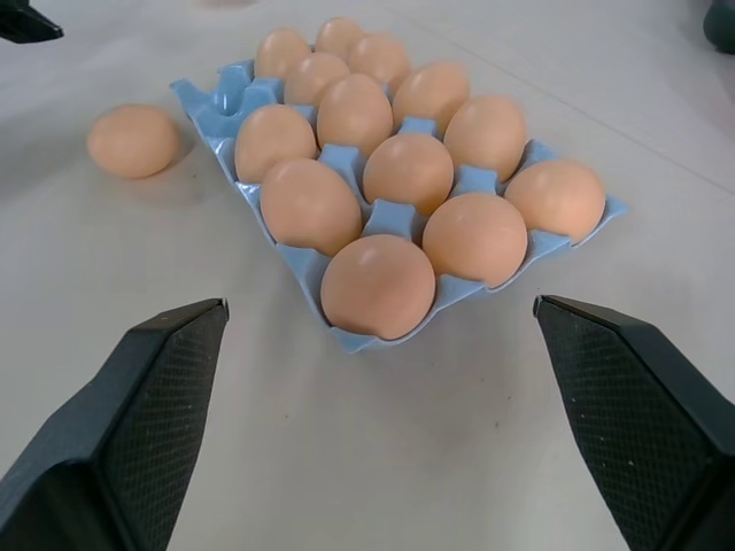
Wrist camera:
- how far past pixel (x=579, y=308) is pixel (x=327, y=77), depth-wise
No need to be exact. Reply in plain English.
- 6 inches behind.
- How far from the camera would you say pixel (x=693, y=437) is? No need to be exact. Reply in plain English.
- It's 2 inches away.
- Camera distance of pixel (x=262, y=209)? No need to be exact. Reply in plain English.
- 8 inches from the camera.
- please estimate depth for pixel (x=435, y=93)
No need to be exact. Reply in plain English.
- 10 inches.
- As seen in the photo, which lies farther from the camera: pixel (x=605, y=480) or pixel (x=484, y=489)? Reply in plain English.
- That would be pixel (x=484, y=489).
